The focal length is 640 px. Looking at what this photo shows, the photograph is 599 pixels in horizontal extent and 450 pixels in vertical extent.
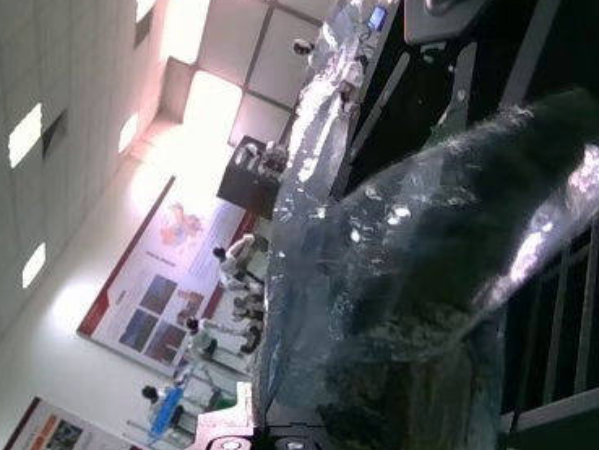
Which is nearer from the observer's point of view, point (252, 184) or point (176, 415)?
point (176, 415)

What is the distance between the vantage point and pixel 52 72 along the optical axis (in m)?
6.026

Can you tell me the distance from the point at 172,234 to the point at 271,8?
11.550 ft

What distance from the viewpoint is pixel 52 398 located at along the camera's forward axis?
26.098 feet

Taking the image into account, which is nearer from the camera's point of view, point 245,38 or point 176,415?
point 176,415

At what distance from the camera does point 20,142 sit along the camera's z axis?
6041 millimetres

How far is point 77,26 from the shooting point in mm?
6085

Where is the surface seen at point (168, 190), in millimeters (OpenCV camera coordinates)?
(-1999, -520, 9535)

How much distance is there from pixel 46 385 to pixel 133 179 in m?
3.195

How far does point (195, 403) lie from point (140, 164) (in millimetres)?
4073

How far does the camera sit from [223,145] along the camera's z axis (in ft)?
32.995

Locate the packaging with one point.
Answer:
(447, 236)

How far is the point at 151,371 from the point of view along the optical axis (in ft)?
27.696

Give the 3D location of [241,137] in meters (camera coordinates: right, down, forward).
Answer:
(-0.913, -1.363, 9.788)

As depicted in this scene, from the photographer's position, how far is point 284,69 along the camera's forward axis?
8.937m

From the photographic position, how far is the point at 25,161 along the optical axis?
6.328m

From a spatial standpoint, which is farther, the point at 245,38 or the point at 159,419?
the point at 245,38

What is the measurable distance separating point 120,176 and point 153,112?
3.988ft
